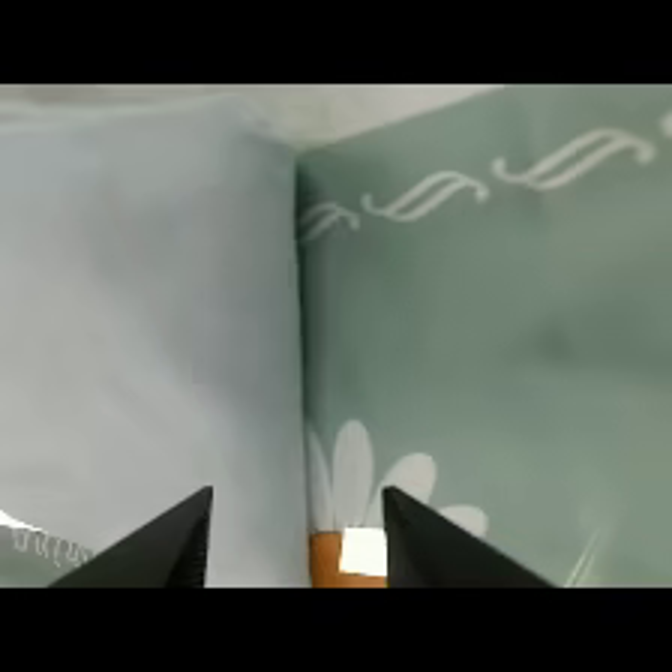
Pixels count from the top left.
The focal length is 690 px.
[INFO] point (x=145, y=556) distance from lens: 14.3 centimeters
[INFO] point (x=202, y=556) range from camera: 17.9 centimeters
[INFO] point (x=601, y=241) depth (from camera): 15.2 centimeters
